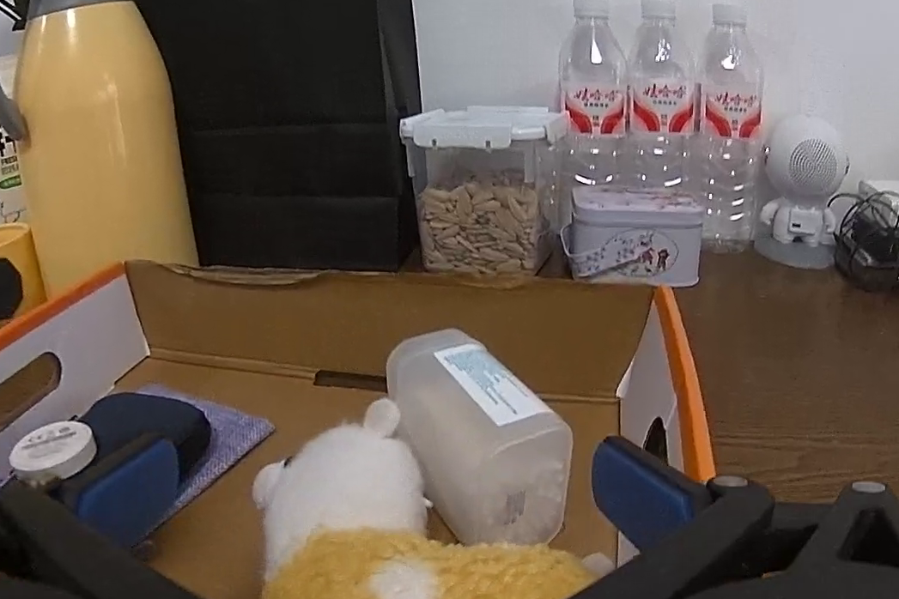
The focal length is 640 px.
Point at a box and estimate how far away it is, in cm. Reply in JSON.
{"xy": [482, 167], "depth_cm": 47.1}
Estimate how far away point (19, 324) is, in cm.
30.4
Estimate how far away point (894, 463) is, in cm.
24.0
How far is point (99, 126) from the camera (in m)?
0.429
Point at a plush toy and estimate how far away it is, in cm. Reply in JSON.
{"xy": [344, 508], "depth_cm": 18.9}
